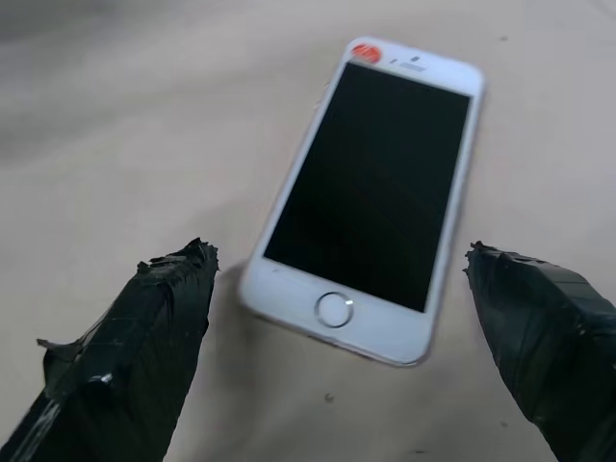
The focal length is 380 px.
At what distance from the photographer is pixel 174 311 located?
0.070 meters

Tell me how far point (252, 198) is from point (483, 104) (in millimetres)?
95

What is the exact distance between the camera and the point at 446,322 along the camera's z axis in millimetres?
108

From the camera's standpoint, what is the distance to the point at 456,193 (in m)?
0.120

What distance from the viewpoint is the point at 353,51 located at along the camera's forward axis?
0.141m

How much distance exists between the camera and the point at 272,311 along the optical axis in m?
0.101

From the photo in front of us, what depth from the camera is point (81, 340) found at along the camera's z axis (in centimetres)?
6.0

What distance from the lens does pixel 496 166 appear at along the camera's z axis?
0.131m

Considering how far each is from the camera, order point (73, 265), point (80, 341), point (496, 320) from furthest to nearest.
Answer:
point (73, 265), point (496, 320), point (80, 341)

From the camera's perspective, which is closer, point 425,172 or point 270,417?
point 270,417

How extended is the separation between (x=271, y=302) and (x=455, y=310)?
53 mm

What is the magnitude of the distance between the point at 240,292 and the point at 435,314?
2.13 inches

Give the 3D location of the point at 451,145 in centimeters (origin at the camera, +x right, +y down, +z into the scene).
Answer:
(5.0, -2.8, 12.7)

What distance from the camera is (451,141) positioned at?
12.8 cm

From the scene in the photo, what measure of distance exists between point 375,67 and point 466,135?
41mm

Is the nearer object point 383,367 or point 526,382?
point 526,382

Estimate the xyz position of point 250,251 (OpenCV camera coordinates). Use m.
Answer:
(-0.016, 0.006, 0.114)
